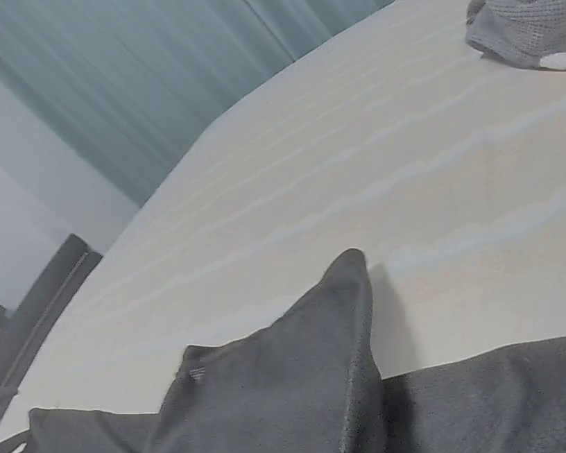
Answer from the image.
The z-distance from the camera to the spot at (363, 248) is 7.8 in.
Between the spot at (363, 248) and the spot at (487, 344), the distance is 3.9 in.
The distance from the spot at (161, 92) to the spot at (414, 325) is 80.6 in.
The spot at (363, 218) lies at roughly 8.7 in from the camera.
The camera's distance to the spot at (334, 343) is greater than its distance to the spot at (487, 344) by 1.4 in.
Between the spot at (161, 92) and the spot at (414, 325), the one that lies farther from the camera is the spot at (161, 92).
The z-distance from the camera to the spot at (19, 151) is 82.7 in.
Measured point to point, the spot at (19, 151) and the spot at (334, 343) are 105.2 in apart.
